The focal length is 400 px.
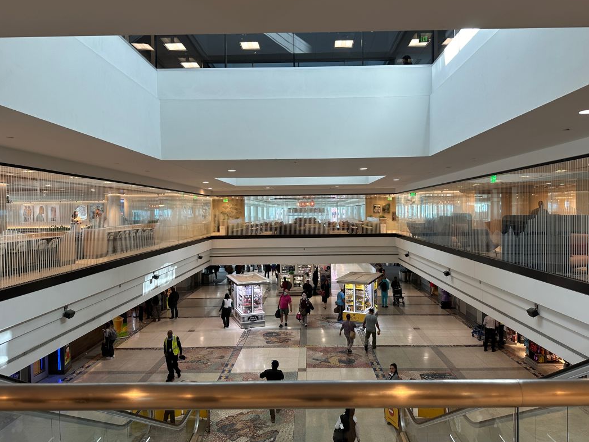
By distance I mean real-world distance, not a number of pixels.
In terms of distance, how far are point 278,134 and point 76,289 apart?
5701 millimetres

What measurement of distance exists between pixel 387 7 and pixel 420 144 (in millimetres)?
6291

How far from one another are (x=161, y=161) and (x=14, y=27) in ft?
20.1

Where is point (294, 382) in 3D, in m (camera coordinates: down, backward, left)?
(0.55, -1.34, 0.00)

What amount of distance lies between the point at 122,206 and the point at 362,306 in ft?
35.1

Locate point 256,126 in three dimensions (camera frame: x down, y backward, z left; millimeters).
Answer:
(-2014, -8453, 810)

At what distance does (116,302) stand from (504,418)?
36.9 ft

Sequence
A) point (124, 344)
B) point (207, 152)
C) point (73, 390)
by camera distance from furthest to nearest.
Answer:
1. point (124, 344)
2. point (207, 152)
3. point (73, 390)

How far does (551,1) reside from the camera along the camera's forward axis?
247cm

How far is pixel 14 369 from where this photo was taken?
6978mm

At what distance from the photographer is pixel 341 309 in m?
17.0

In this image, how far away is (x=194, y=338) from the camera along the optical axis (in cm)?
1534

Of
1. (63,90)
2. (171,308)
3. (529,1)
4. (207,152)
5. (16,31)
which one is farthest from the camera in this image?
(171,308)

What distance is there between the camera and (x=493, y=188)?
10.5m

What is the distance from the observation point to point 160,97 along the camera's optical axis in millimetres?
8563

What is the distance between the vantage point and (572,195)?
7.14 metres

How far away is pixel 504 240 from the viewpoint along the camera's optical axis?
379 inches

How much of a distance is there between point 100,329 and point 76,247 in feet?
24.6

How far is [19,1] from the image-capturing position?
2445 millimetres

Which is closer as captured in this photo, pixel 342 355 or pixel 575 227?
pixel 575 227

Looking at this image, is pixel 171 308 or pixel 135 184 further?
pixel 171 308

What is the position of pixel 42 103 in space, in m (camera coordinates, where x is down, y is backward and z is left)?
(-1.44, -4.93, 3.10)

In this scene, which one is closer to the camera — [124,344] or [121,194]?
[121,194]
